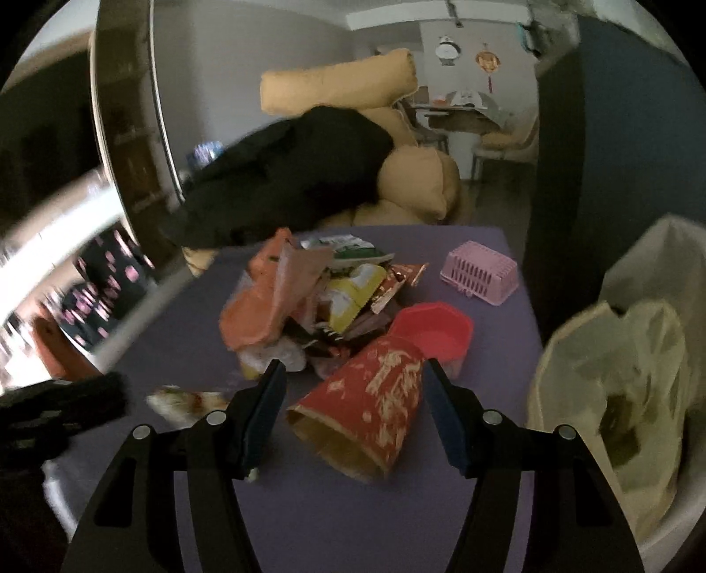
In this photo, of the pink plastic basket near (480, 273) and the red cup near (370, 405), the more distant one is the pink plastic basket.
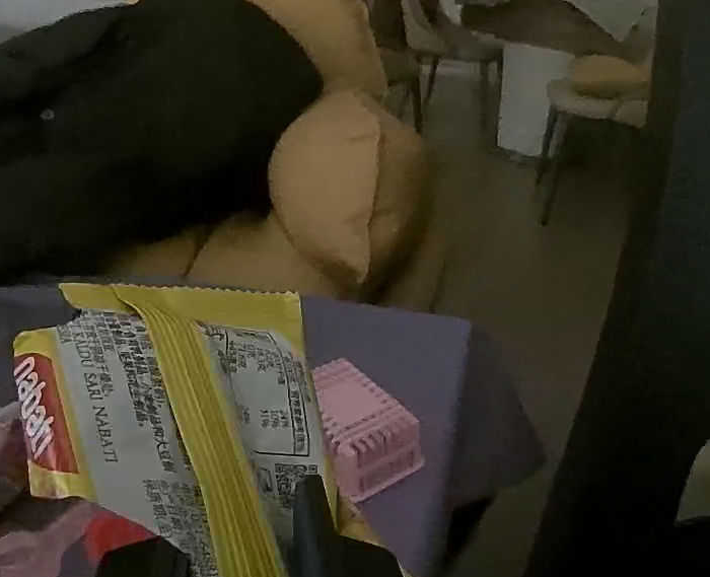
In this photo, of the black coat near (90, 137) and point (340, 537), the more distant one is the black coat near (90, 137).
